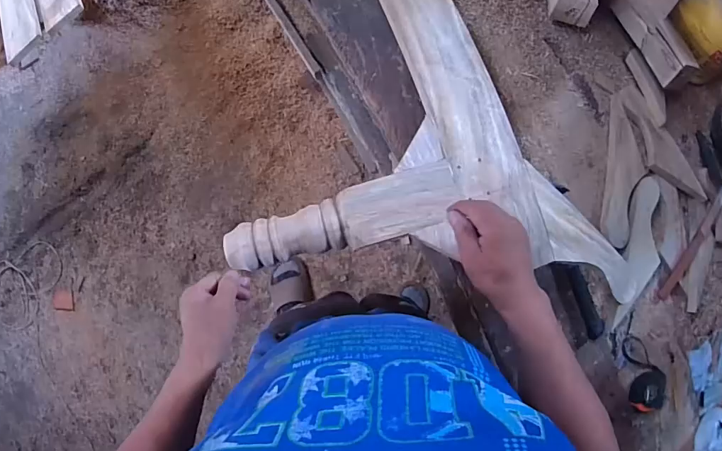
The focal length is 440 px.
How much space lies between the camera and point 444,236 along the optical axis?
0.56 m

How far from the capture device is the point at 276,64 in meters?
1.37

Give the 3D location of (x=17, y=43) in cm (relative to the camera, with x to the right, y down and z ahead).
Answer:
(-75.5, -39.3, 68.3)

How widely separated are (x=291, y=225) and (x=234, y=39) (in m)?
1.10

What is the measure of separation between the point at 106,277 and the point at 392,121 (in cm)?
121.5

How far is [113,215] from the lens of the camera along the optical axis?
133.5cm

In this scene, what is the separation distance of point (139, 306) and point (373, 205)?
1.14 metres

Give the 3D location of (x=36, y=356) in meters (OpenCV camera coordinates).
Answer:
(-1.228, 0.581, 1.318)

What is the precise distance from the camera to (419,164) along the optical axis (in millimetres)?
579

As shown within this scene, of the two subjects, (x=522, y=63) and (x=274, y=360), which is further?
(x=522, y=63)

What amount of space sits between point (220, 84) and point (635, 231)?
1331 mm

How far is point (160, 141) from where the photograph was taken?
4.546 feet

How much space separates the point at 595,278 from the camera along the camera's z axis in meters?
0.65

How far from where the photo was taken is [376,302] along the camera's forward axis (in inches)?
35.90

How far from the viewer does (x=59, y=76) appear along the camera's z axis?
54.93 inches

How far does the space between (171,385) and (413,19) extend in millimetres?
597

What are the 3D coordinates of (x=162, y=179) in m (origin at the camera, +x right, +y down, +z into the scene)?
(-0.665, -0.148, 1.358)

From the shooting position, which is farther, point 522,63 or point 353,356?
point 522,63

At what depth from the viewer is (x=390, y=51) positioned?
664 mm

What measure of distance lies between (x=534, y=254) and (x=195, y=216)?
1121mm
